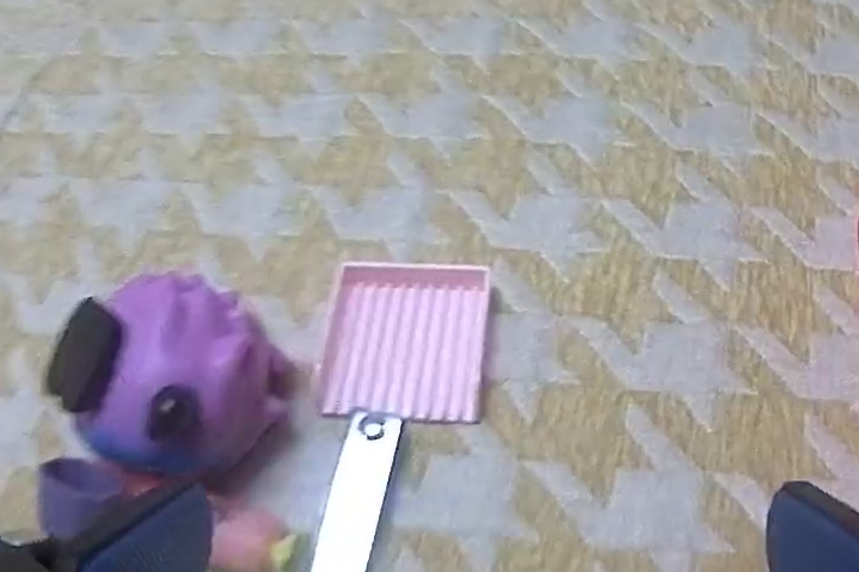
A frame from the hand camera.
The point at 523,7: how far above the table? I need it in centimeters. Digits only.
0.0
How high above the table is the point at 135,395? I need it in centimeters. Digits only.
4.4
